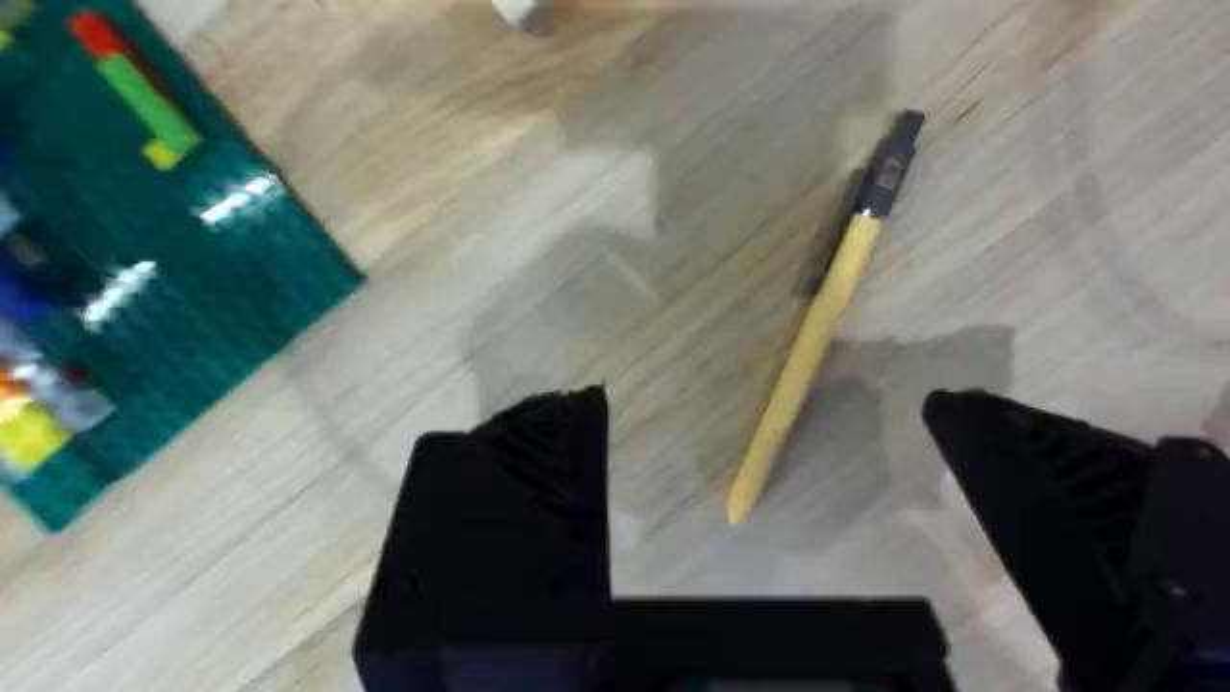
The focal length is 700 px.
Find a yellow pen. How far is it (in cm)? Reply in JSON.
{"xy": [881, 179], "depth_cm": 21.5}
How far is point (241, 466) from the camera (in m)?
0.26
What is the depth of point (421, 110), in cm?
22.6
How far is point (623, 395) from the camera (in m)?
0.24
